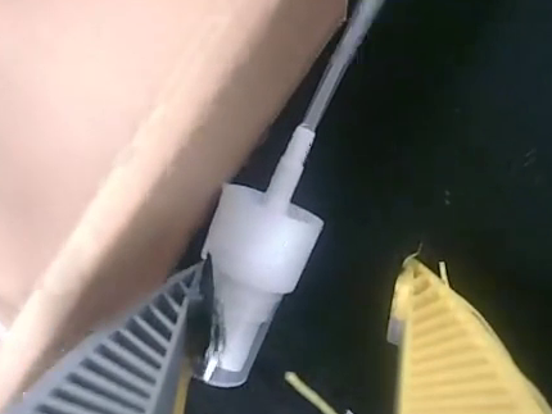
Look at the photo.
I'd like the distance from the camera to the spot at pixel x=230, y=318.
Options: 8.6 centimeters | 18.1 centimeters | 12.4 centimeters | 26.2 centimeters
12.4 centimeters
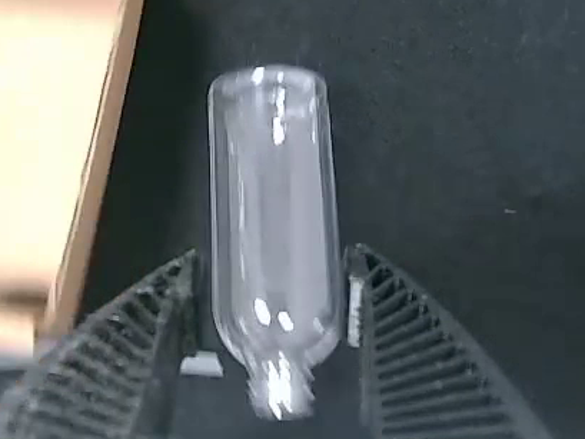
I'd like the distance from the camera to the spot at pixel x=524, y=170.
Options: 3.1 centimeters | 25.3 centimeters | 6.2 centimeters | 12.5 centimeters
25.3 centimeters
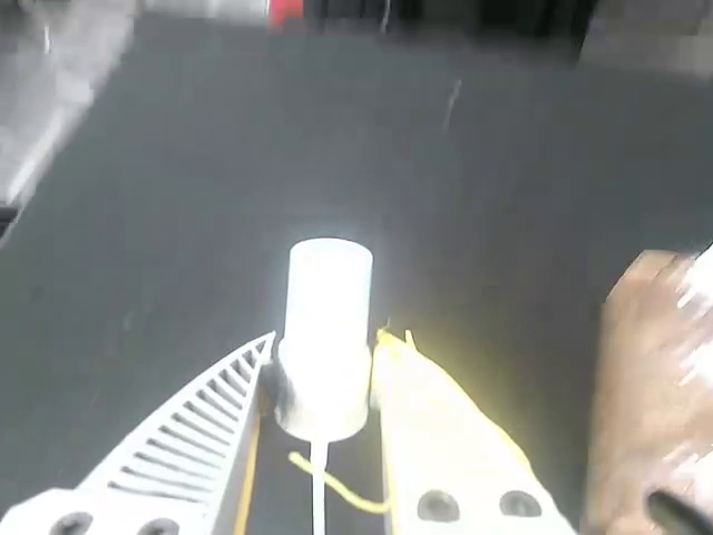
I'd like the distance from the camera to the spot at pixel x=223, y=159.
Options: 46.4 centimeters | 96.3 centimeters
46.4 centimeters
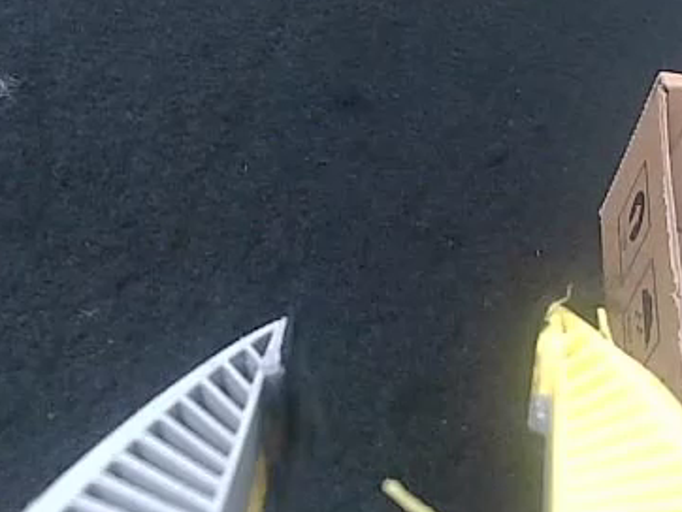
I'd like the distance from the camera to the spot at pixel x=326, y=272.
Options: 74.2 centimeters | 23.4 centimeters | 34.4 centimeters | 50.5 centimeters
23.4 centimeters
